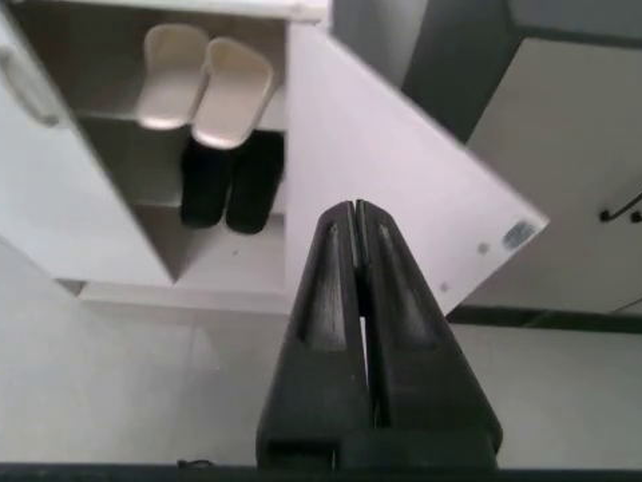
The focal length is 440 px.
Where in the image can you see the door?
(393,174)

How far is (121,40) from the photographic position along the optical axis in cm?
59.1

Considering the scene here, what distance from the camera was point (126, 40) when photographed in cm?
59.1

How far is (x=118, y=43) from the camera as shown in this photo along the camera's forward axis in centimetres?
59.1

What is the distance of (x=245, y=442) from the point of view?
1.011 m
